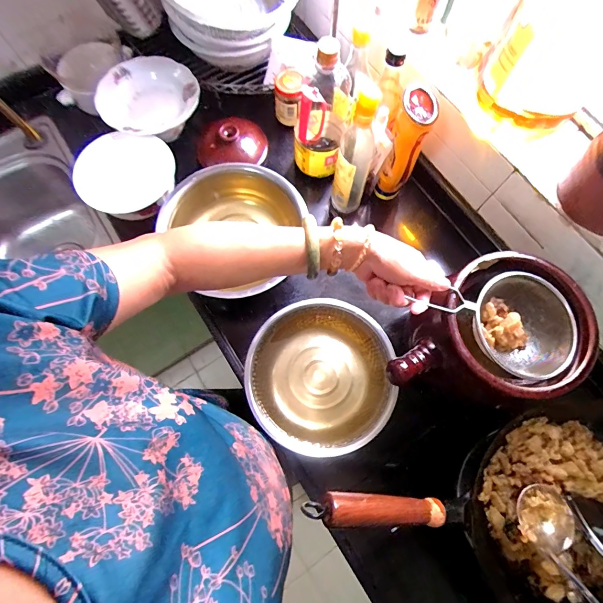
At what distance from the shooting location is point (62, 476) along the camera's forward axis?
0.189 m

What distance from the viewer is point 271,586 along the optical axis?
0.273 m

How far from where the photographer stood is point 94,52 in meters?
0.814

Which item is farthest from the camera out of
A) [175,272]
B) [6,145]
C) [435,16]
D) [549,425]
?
[6,145]

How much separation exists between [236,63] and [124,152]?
304 millimetres

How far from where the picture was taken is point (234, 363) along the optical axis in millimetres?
638

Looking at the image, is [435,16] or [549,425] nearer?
[549,425]

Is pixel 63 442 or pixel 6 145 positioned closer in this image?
pixel 63 442

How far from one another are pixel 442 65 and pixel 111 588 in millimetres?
806

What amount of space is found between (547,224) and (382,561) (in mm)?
620

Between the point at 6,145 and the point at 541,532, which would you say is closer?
the point at 541,532

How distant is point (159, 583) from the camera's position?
0.651ft

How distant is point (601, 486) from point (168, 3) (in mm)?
1077

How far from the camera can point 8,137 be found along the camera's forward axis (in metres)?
0.838

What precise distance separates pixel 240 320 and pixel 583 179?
614mm

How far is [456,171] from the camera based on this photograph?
2.167ft

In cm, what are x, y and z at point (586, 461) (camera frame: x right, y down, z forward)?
(41.7, 23.4, 50.6)

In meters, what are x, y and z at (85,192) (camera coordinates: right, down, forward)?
(-0.468, -0.236, 0.751)

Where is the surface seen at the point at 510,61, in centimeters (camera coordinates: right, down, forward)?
(27.4, -31.5, 45.4)

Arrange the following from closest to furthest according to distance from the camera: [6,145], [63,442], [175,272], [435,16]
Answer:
[63,442]
[175,272]
[435,16]
[6,145]

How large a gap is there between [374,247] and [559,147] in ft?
1.365

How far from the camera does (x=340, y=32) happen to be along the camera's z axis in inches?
27.42

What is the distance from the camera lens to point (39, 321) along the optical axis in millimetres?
222
